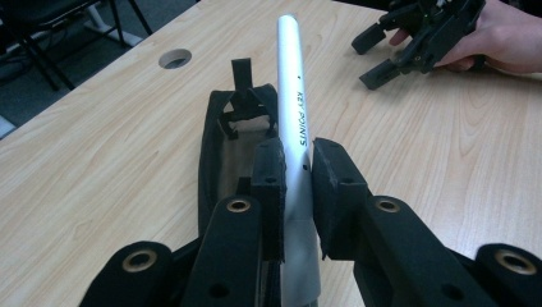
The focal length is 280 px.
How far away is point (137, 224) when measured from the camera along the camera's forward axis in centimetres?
25.7

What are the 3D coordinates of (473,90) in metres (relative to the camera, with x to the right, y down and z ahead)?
(0.241, -0.076, 0.328)

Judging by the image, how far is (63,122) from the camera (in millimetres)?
347

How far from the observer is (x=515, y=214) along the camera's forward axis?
23.7 centimetres

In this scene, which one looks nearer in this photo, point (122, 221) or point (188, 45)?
point (122, 221)

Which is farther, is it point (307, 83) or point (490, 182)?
point (307, 83)

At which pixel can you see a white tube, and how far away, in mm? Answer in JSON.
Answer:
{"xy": [293, 109], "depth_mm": 122}

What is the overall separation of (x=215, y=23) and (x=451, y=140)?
389mm

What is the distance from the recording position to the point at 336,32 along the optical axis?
0.42 m

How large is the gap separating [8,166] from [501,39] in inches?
21.49

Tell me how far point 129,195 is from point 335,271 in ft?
0.68

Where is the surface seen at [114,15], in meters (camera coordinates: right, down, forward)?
(-0.747, -0.657, 1.311)

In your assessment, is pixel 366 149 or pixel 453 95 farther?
pixel 453 95

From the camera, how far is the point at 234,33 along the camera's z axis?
1.438 ft

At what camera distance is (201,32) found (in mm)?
449

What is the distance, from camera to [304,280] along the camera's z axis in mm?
88

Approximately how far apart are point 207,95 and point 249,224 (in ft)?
1.03

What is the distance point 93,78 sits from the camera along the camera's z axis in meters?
0.40
